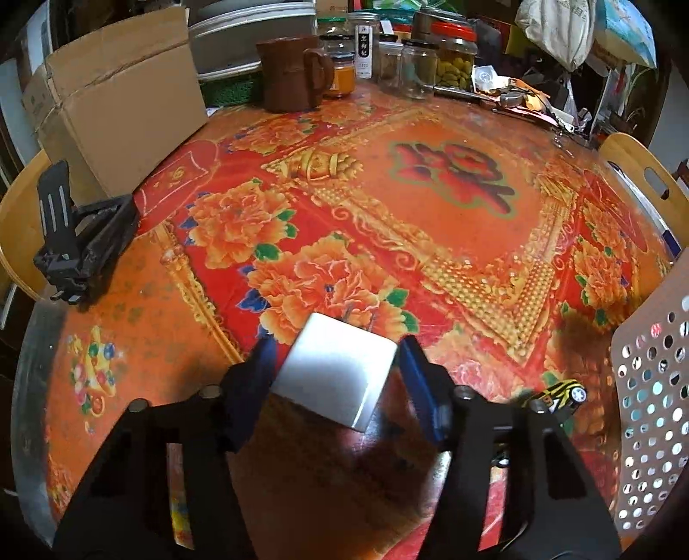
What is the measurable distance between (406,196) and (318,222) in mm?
75

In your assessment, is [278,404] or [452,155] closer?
[278,404]

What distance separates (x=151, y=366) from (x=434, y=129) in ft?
1.21

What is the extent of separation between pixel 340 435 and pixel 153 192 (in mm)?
274

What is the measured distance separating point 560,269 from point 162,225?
332mm

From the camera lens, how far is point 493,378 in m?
0.12

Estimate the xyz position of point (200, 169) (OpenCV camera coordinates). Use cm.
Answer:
(-14.0, -10.7, 23.7)

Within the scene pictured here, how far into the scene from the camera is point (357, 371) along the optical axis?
0.336 feet

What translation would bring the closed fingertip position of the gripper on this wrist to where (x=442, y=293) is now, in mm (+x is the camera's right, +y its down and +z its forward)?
(64, -22, 20)

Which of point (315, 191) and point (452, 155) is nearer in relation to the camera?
point (315, 191)

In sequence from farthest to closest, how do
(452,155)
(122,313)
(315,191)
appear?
(452,155) > (315,191) > (122,313)

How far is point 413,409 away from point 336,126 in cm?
29.3

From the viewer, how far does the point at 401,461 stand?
0.322 ft

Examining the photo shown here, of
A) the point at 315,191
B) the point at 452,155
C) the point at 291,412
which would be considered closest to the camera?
the point at 291,412

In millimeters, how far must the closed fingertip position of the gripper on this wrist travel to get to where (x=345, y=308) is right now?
22

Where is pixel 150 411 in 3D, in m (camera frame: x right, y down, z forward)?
(-0.060, 0.046, 0.063)

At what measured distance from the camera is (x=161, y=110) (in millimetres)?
231

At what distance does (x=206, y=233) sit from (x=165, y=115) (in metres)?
0.21

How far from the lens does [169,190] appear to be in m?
0.22

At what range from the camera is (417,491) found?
0.09 metres

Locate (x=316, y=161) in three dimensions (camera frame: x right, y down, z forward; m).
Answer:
(-0.017, -0.102, 0.233)

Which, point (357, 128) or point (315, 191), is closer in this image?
point (315, 191)

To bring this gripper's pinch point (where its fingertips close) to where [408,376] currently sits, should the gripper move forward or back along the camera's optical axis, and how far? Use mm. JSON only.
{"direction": "back", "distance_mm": 31}

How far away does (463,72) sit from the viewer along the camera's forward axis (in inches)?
13.31

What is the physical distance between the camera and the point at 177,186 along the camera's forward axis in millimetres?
222

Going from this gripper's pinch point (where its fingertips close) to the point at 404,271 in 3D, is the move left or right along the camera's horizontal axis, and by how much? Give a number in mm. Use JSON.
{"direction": "right", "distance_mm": 43}

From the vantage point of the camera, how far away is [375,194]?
20.3cm
